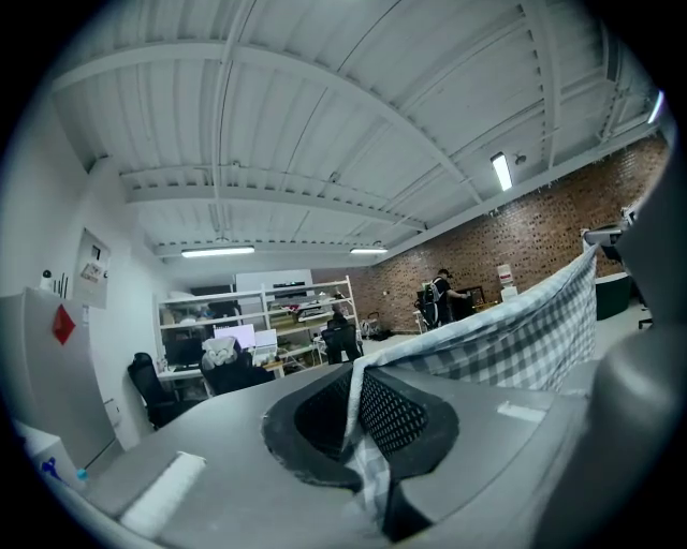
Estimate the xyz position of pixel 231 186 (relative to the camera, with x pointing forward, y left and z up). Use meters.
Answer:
(1.531, 1.379, 1.100)

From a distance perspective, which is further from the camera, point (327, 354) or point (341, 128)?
point (327, 354)

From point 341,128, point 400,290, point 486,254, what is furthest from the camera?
point 400,290

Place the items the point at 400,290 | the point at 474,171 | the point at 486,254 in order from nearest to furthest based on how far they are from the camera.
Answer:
the point at 474,171 → the point at 486,254 → the point at 400,290

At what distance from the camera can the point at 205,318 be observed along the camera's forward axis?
7.157ft

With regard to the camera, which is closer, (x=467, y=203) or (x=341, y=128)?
(x=341, y=128)

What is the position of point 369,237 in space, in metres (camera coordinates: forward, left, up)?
(4.086, -0.576, 1.055)

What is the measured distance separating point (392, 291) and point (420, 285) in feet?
3.162

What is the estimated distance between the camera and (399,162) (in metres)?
1.748

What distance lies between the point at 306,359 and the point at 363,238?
3144 millimetres

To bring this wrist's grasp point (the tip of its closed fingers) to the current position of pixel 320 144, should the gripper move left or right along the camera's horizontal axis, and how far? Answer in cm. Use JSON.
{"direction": "left", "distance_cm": 28.0}

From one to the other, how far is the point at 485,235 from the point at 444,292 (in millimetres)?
1528

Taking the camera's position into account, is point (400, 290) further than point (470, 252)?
Yes

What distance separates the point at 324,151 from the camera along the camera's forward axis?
1451 mm

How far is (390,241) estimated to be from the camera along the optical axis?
465.6 centimetres

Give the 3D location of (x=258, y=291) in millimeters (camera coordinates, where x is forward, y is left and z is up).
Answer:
(2756, 1639, -236)

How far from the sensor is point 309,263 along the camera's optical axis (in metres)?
4.054

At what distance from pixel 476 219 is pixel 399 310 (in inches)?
123.43

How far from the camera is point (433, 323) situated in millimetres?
2620

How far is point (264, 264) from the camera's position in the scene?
342.0cm

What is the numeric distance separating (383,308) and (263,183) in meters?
4.663

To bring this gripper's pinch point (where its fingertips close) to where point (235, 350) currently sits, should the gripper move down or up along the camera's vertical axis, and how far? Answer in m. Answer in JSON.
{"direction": "down", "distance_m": 0.579}

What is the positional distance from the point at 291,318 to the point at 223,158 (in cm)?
268.4

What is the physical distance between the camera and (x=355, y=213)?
2531 mm

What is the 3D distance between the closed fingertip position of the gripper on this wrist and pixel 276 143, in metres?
1.873

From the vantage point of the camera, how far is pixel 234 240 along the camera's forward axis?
2.741 m

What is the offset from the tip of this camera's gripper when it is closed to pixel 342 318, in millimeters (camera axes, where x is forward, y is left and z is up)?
(2253, 75, -552)
